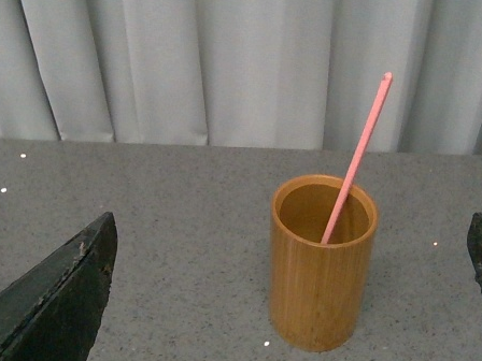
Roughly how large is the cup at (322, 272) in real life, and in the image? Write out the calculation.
Real span ≈ 14.8 cm
Opposite edges: (322, 350), (324, 175)
Span in pixels = √((324 − 322)² + (350 − 175)²) = 175 px
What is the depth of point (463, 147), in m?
0.629
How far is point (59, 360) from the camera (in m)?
0.076
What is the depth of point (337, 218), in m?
0.353
